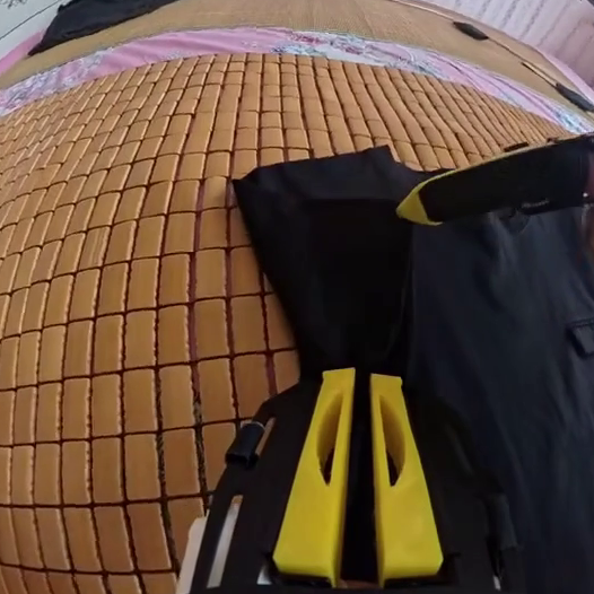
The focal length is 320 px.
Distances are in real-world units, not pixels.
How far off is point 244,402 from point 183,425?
39 millimetres

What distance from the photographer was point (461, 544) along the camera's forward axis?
0.046m

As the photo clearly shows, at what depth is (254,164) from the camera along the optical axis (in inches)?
11.27

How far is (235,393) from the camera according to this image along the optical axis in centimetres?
18.4

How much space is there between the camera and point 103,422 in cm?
17.0

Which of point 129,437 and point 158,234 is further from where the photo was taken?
point 158,234

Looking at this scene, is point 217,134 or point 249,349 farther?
point 217,134

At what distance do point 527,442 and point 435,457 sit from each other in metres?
0.176

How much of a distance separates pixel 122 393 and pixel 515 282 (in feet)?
1.048

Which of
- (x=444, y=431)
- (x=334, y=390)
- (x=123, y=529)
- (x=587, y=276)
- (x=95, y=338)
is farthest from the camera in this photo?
(x=587, y=276)

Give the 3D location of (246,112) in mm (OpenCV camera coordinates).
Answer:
(-63, -207, 336)

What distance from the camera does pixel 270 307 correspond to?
21.4 centimetres

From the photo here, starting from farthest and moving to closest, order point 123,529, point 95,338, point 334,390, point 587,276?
point 587,276 → point 95,338 → point 123,529 → point 334,390

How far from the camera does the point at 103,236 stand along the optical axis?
0.777 ft

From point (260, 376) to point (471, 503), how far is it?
0.149m

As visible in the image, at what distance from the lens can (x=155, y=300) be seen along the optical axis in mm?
212

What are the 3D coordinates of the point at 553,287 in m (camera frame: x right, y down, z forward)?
(0.248, -0.023, 0.247)

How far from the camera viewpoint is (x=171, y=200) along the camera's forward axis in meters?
0.258

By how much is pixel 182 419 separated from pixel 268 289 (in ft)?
0.327

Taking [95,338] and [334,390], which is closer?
[334,390]

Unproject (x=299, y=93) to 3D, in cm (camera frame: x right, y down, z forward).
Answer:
(-0.9, -26.2, 37.6)

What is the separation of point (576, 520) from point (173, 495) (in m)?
0.296

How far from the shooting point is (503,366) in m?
0.203
